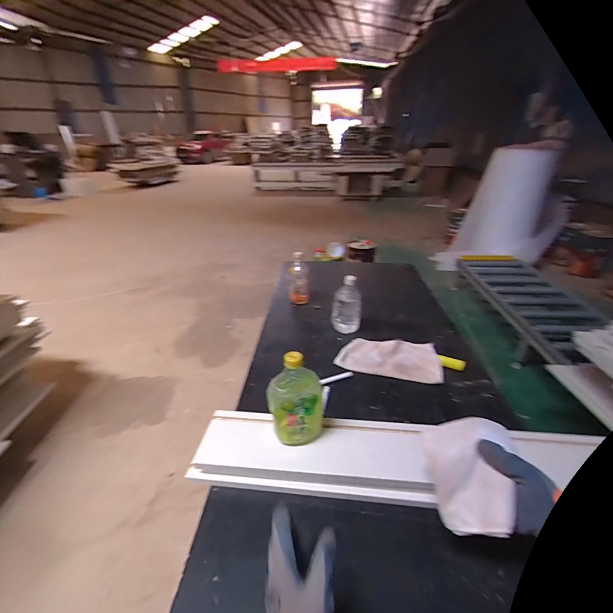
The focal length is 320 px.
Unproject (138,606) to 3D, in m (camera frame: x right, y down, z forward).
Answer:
(-0.562, 1.004, 1.064)

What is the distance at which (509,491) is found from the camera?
430 millimetres

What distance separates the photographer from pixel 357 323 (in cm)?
110.4

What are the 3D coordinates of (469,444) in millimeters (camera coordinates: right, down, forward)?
(241, 203, 470)

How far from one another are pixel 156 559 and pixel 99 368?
1.48 m

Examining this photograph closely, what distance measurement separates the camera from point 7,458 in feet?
4.82

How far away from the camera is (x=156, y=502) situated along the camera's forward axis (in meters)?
1.35

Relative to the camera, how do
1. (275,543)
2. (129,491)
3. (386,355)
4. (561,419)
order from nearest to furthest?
(275,543) < (386,355) < (129,491) < (561,419)

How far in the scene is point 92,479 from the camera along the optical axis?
141.4 cm

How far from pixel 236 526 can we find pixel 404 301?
1.10 metres

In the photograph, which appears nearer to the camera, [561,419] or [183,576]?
[183,576]

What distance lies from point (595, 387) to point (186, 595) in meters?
1.59

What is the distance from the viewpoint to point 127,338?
239.3 cm

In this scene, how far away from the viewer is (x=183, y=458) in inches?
61.70

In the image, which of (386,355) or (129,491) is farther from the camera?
(129,491)

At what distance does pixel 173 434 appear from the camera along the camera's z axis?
1671 mm

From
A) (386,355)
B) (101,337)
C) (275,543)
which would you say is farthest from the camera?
(101,337)

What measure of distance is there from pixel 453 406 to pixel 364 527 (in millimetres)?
398

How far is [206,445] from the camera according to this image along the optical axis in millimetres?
629

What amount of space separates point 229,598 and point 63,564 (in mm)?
1157

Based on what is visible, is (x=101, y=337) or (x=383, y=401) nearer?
(x=383, y=401)

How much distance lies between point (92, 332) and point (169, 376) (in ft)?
2.44

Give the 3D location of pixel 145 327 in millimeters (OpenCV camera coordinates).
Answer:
(-1265, 165, 2495)
